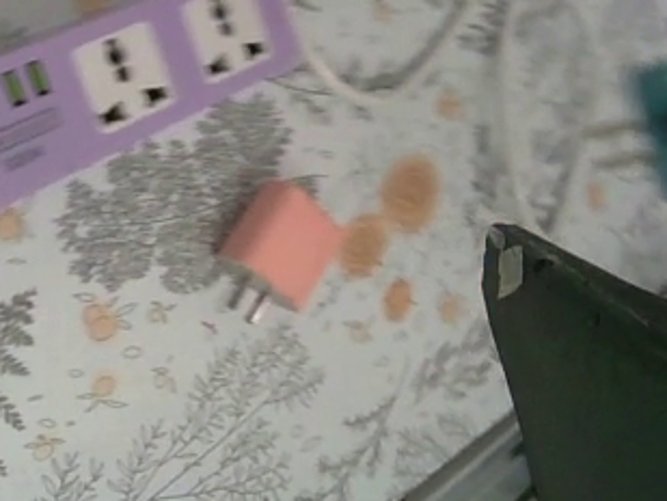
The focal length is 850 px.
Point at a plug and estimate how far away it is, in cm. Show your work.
Pixel: (279, 247)
Endpoints: (251, 297), (311, 197)
Apparent size = √((311 - 251)² + (297 - 197)²) = 117 px
True size ≈ 5.4 cm
Depth = focal length · true size / apparent size = 850 · 5.4 / 117 = 39.2 cm
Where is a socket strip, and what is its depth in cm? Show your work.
Pixel: (20, 119)
Endpoints: (79, 25), (126, 148)
Apparent size = √((126 - 79)² + (148 - 25)²) = 132 px
True size ≈ 4.9 cm
Depth = focal length · true size / apparent size = 850 · 4.9 / 132 = 31.6 cm
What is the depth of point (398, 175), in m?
0.43
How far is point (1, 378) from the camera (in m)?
0.33
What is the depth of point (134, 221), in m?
0.35
